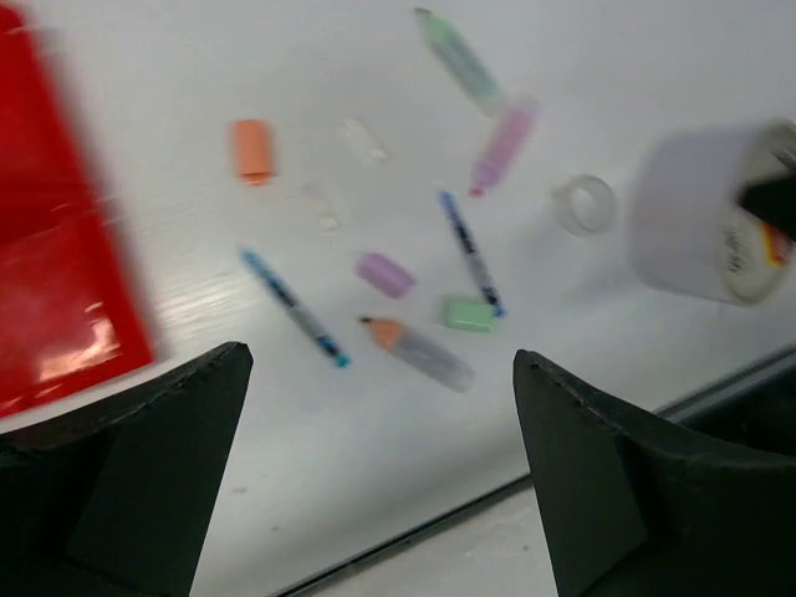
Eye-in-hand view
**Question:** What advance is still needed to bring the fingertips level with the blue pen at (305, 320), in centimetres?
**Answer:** Approx. 14.4 centimetres

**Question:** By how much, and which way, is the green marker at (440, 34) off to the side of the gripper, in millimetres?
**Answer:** Right by 39 millimetres

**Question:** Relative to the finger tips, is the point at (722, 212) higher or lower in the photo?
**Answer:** Higher

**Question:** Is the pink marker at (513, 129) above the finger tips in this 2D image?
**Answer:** Yes

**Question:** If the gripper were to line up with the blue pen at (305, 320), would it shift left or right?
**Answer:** Left

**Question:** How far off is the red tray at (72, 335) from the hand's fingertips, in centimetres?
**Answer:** Approx. 28.2 centimetres

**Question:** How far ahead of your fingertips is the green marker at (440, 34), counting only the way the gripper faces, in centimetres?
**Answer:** Approx. 34.7 centimetres

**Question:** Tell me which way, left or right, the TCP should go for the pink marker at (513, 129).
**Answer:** Right

